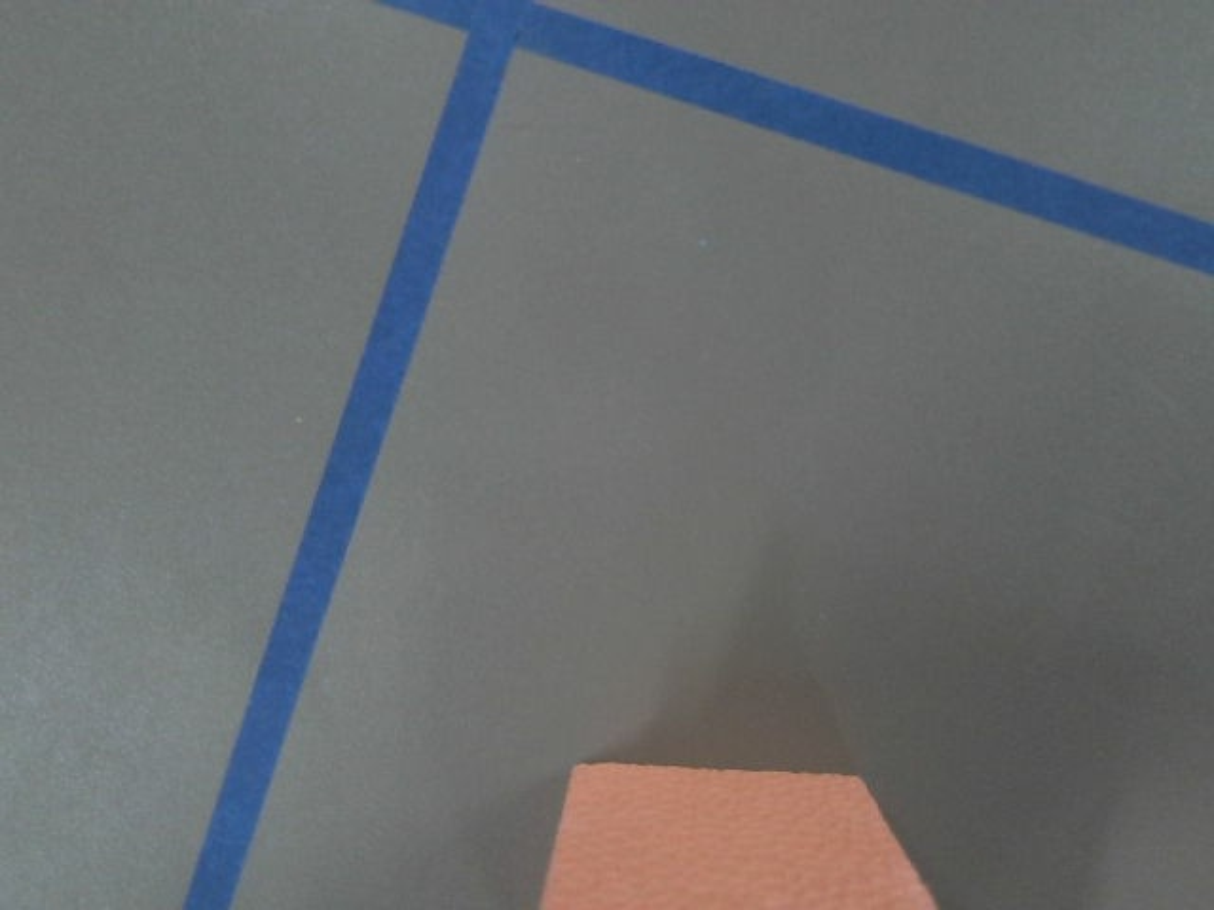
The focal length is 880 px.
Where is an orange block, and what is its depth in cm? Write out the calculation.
Position in the image: (655, 838)
Edge pixels: (558, 837), (892, 837)
Size in the image = 892 − 558 = 334 px
True size ≈ 5.9 cm
Distance from the camera = focal length × true size ÷ size in the image = 880 × 5.9 ÷ 334 = 15.5 cm
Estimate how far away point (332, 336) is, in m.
0.189
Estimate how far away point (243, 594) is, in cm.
19.2
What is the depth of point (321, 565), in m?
0.191
